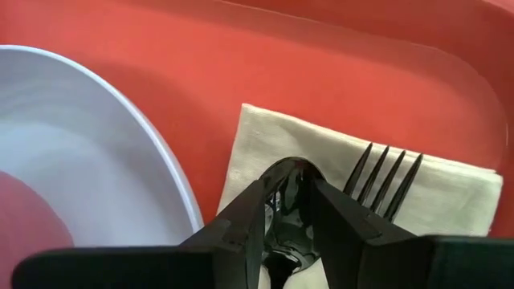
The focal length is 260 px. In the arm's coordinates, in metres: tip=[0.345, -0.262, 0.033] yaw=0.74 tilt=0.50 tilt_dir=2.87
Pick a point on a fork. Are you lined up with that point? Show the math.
Fork: at (392, 178)
Spot straight below the gripper: (284, 189)
Offset right in the picture ≈ 0.045 m
Offset up in the picture ≈ 0.005 m
Picture right, in the arm's axes = (cos(yaw), sin(yaw)) = (cos(0.74), sin(0.74)) = (0.738, 0.674)
Picture up, in the arm's axes = (-sin(yaw), cos(yaw)) = (-0.674, 0.738)
Move = offset right × picture right + offset up × picture up = 0.045 × (0.738, 0.674) + 0.005 × (-0.674, 0.738) = (0.030, 0.034) m
New position = tip + move = (0.345, -0.262) + (0.030, 0.034) = (0.375, -0.228) m
Length of the move = √(0.030² + 0.034²) = 0.045 m
Lined up (within 0.02 m)? 0.045 ≥ 0.02, so no
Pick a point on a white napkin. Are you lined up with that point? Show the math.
White napkin: at (265, 152)
Spot straight below the gripper: (284, 189)
Offset right in the picture ≈ -0.011 m
Offset up in the picture ≈ 0.016 m
Picture right, in the arm's axes = (cos(yaw), sin(yaw)) = (cos(0.74), sin(0.74)) = (0.738, 0.674)
Picture up, in the arm's axes = (-sin(yaw), cos(yaw)) = (-0.674, 0.738)
Move = offset right × picture right + offset up × picture up = -0.011 × (0.738, 0.674) + 0.016 × (-0.674, 0.738) = (-0.019, 0.004) m
New position = tip + move = (0.345, -0.262) + (-0.019, 0.004) = (0.326, -0.258) m
Length of the move = √((-0.019)² + 0.004²) = 0.019 m
Lined up (within 0.02 m)? 0.019 < 0.02, so yes
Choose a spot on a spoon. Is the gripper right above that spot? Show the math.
Spoon: at (283, 221)
Spot straight below the gripper: (284, 189)
Offset right in the picture ≈ -0.002 m
Offset up in the picture ≈ -0.014 m
Picture right, in the arm's axes = (cos(yaw), sin(yaw)) = (cos(0.74), sin(0.74)) = (0.738, 0.674)
Picture up, in the arm's axes = (-sin(yaw), cos(yaw)) = (-0.674, 0.738)
Move = offset right × picture right + offset up × picture up = -0.002 × (0.738, 0.674) + (-0.014) × (-0.674, 0.738) = (0.008, -0.012) m
New position = tip + move = (0.345, -0.262) + (0.008, -0.012) = (0.353, -0.274) m
Length of the move = √(0.008² + (-0.012)²) = 0.014 m
Lined up (within 0.02 m)? 0.014 < 0.02, so yes
